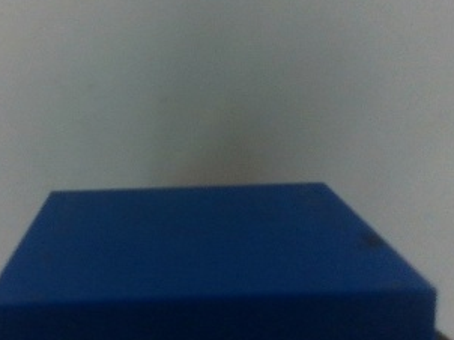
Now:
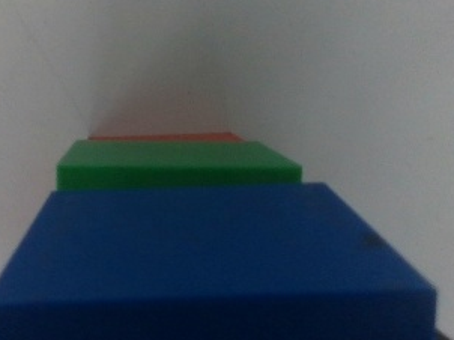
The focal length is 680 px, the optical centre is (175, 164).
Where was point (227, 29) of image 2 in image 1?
[256, 126]
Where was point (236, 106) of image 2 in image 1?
hidden
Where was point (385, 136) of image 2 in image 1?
[393, 211]
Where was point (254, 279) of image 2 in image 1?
on the gripper
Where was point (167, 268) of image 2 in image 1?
on the gripper
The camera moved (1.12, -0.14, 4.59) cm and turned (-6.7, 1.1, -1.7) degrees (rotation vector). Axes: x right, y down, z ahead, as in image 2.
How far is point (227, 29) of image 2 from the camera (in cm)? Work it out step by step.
Same point in image 1: (256, 126)
Lens distortion: small
Without the rotation = (256, 126) rotated by (6.7, -1.1, 1.7) degrees = (246, 48)
Parallax in x = 246 − 227 = 19 px
Pixels from centre = 246 − 175 = 71 px
Depth = (focal length × move right − pixels from centre × move ahead) / parallax = (680 × 1.12 − 71 × 4.59) / 19 = (761.6 − 325.89) / 19 = 435.71 / 19 = 22.9 cm
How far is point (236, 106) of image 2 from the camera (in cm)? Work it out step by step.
Same point in image 1: hidden, so can't triangulate
Estimated depth ≈ 23.2 cm
